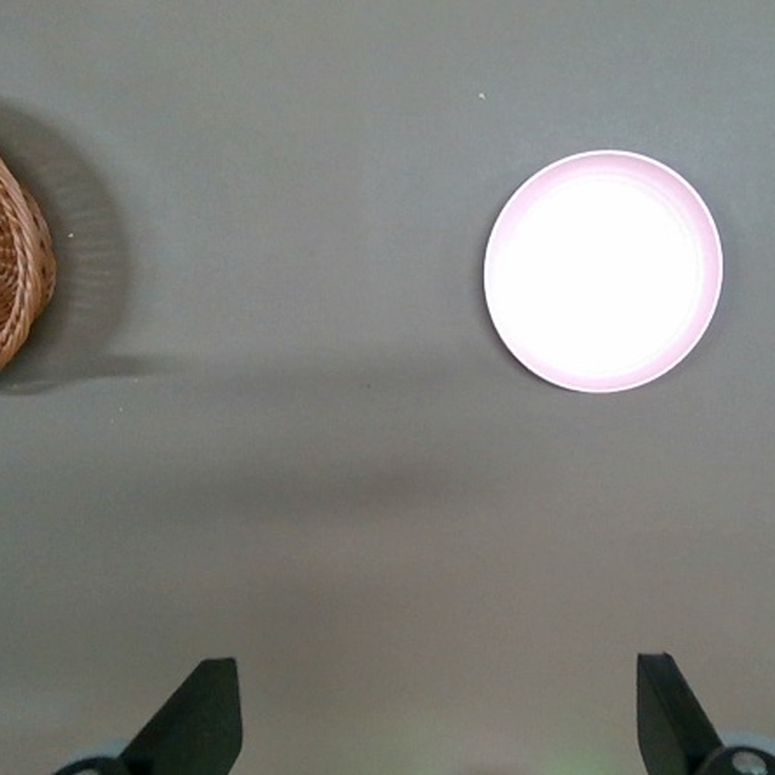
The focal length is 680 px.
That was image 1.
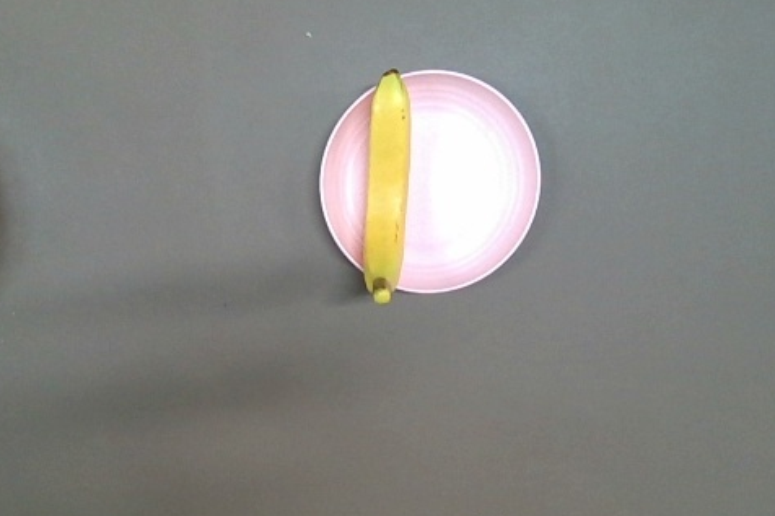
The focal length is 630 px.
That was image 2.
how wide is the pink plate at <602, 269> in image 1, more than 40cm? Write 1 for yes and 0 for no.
0

